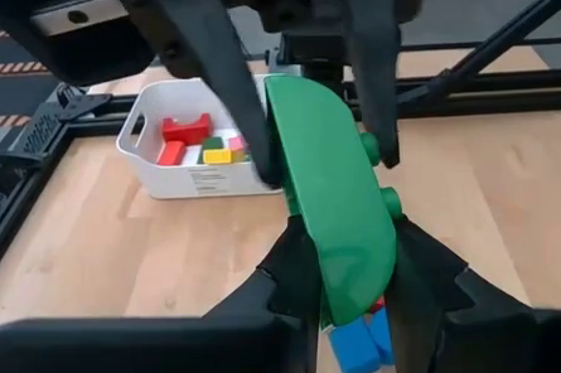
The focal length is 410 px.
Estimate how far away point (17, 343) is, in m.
0.034
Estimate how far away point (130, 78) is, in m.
0.699
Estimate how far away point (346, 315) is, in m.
0.086
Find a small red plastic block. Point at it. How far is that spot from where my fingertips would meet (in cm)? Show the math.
Where the fingertips would meet: pixel (342, 243), depth: about 11.0 cm
Small red plastic block: pixel (190, 134), depth: about 54.0 cm
Ahead = object depth - fingertip depth = 54.0 - 11.0 = 43.0 cm
Right of the fingertips: about -16.0 cm
Down from the fingertips: about -6.8 cm
Straight-line distance = sqrt(ahead^2 + right^2 + down^2) = sqrt(43.0^2 + (-16.0)^2 + (-6.8)^2) = 46.4 cm
